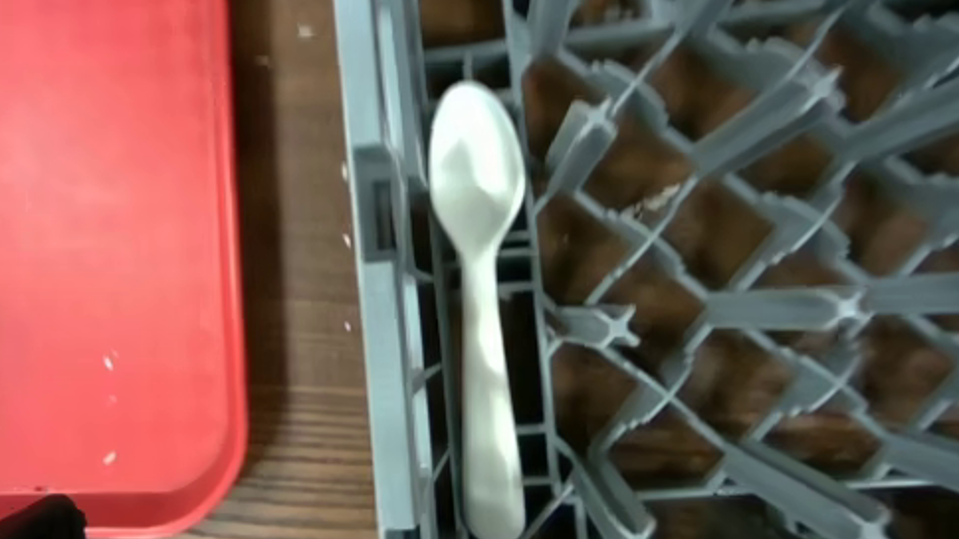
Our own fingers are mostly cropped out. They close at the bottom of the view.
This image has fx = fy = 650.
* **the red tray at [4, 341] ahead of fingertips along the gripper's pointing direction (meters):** 0.177
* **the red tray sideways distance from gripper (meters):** 0.172 left
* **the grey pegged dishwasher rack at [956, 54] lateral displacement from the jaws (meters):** 0.178 right
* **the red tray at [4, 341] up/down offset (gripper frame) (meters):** 0.066 down
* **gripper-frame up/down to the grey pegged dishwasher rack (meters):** 0.056 up
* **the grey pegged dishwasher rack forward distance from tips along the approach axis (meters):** 0.144
